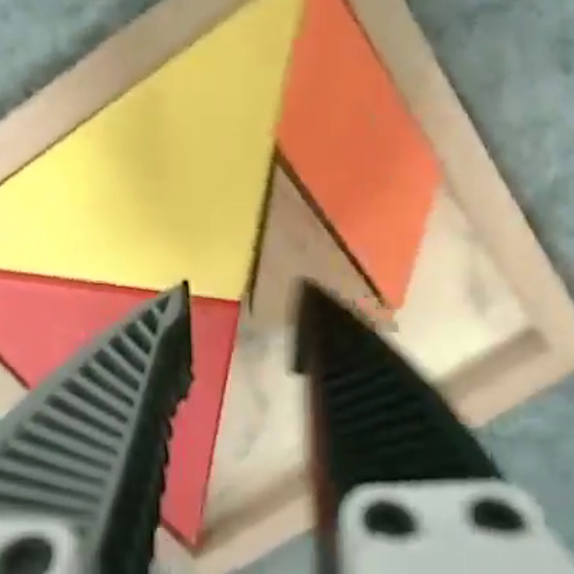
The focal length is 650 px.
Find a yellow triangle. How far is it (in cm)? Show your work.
Pixel: (147, 200)
Edge pixels: (106, 108), (241, 291)
Apparent size = √((241 - 106)² + (291 - 108)²) = 227 px
True size ≈ 4.5 cm
Distance from the camera = focal length × true size / apparent size = 650 × 4.5 / 227 = 12.9 cm
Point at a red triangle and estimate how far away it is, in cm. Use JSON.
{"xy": [32, 318], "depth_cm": 13.6}
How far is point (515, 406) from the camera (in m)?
0.15
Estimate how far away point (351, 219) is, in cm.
13.5
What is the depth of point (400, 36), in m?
0.12
